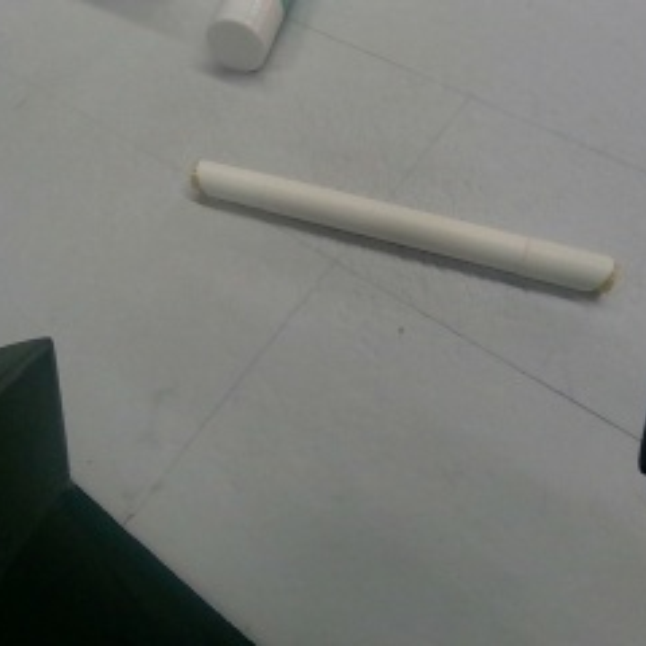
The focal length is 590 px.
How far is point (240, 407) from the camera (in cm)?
18.7
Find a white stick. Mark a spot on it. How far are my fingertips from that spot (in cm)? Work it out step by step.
Where the fingertips would meet: pixel (344, 356), depth ≈ 11.2 cm
White stick: pixel (561, 265), depth ≈ 18.7 cm
Forward = object depth − fingertip depth = 18.7 − 11.2 = 7.5 cm
Right of the fingertips ≈ 7.6 cm
Down from the fingertips ≈ -2.5 cm
Straight-line distance = √(forward² + right² + down²) = √(7.5² + 7.6² + (-2.5)²) = 11.0 cm
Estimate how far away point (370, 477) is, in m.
0.17
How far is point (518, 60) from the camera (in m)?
0.24
